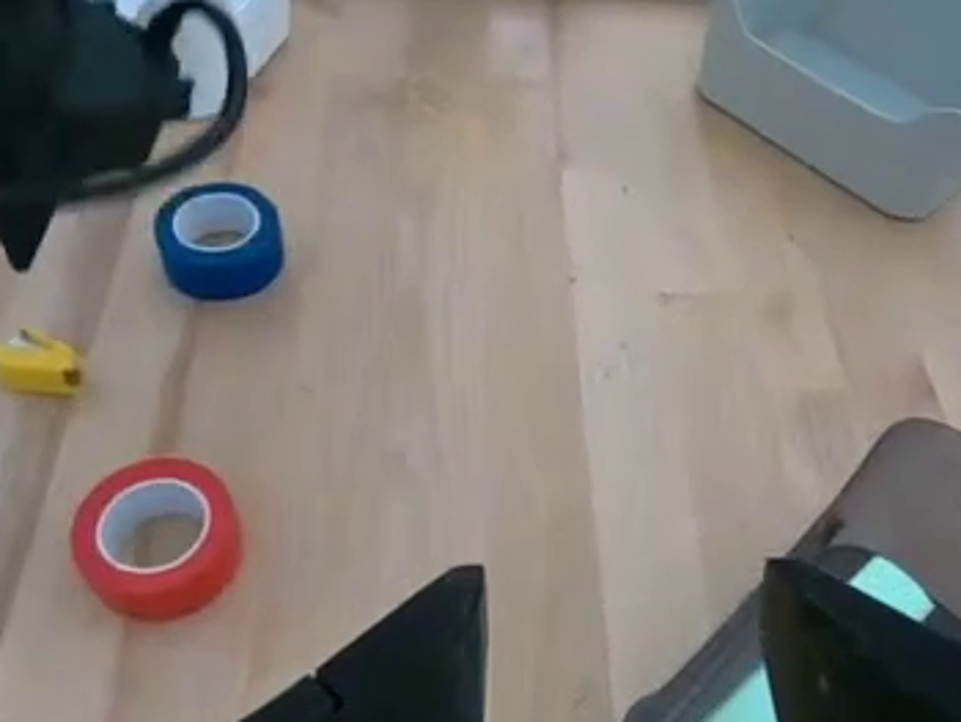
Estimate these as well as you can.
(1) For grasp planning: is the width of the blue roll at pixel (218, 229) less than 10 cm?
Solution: Yes.
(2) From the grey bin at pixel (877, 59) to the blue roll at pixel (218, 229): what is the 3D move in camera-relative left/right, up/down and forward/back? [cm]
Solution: 39.6 to the left; 15.5 down; 15.5 back
